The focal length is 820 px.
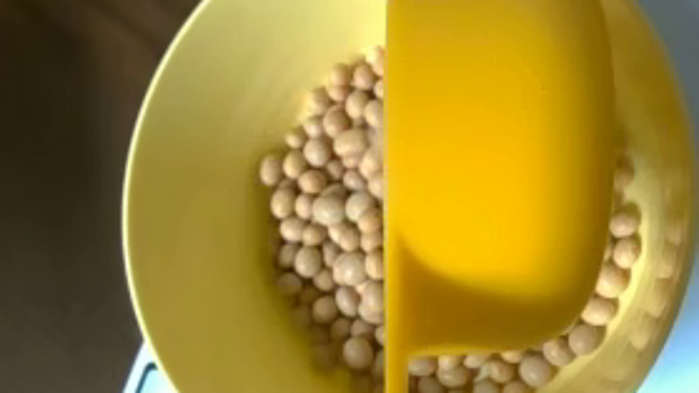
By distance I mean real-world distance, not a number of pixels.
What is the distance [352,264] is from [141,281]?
0.048 metres

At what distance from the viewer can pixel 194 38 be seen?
0.181m

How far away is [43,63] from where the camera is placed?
0.317m

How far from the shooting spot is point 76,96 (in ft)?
1.008

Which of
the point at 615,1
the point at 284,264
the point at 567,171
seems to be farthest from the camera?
the point at 284,264

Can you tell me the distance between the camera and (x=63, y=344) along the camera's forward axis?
0.971 feet

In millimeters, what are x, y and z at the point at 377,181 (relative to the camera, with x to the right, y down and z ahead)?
(7, -3, 192)

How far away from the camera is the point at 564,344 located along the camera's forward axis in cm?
17.4

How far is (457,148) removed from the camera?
0.097 m

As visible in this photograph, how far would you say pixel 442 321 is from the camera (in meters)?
0.097

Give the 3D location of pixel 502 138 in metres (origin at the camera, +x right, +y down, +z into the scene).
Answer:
(0.018, -0.007, 0.098)

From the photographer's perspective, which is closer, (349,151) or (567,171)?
(567,171)

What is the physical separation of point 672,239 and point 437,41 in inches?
2.33

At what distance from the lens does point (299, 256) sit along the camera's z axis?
0.199 metres

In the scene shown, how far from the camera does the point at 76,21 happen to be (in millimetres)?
312

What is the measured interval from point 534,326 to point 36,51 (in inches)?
10.67

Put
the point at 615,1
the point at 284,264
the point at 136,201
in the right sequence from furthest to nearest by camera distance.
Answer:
the point at 284,264
the point at 136,201
the point at 615,1

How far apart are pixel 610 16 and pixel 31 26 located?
0.248 m

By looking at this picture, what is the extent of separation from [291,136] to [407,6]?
0.104 m

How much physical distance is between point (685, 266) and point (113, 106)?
0.224m

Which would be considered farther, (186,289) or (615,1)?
(186,289)

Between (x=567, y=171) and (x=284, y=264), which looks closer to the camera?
(x=567, y=171)

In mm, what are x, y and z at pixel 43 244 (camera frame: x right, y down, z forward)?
(-113, 18, 306)
